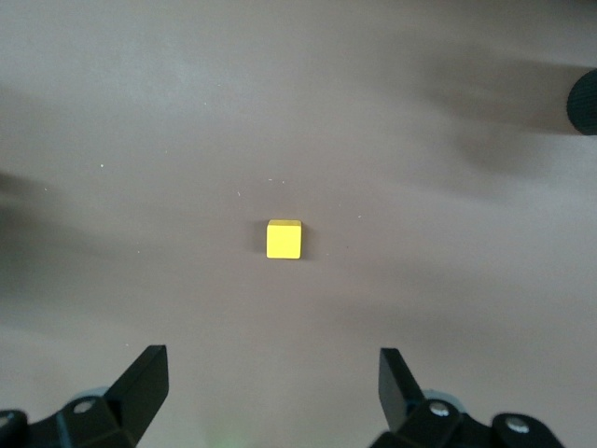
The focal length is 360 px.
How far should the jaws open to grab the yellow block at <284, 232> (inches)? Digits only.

1.9

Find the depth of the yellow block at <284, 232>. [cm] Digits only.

52.8

